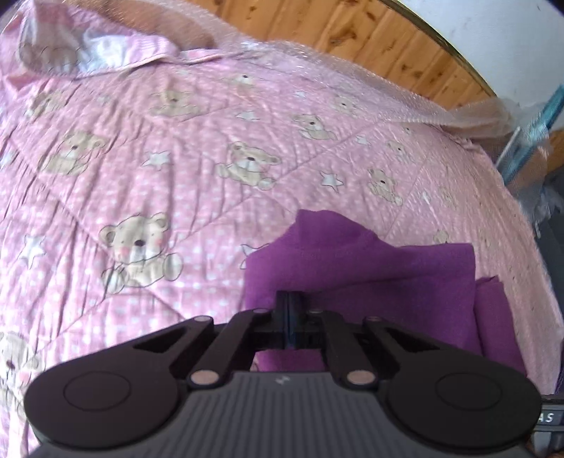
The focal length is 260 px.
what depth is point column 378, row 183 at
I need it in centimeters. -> Around 30.4 centimeters.
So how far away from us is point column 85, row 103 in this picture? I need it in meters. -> 0.195 meters from the camera.
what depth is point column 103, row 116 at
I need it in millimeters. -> Point column 103, row 116 sits about 195 millimeters away.
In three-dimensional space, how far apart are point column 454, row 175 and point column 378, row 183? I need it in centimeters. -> It comes to 29.8 centimeters.
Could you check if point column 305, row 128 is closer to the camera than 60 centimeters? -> Yes
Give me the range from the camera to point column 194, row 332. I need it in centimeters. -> Around 8.1 centimeters.
